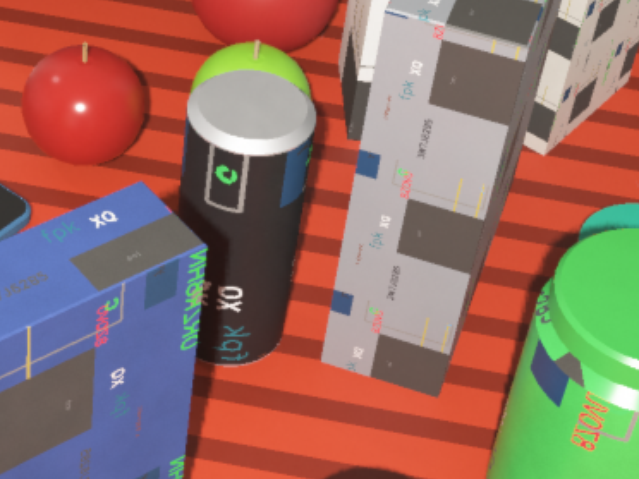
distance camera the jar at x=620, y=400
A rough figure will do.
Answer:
25 inches.
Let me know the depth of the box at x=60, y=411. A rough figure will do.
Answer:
23 inches.
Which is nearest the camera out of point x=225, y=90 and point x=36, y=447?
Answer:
Point x=36, y=447.
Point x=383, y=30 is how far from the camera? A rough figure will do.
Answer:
26 inches.
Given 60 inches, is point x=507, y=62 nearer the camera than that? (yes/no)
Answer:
Yes.
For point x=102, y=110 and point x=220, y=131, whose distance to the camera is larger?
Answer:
Point x=102, y=110.
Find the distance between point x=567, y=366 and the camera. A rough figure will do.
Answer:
26 inches.
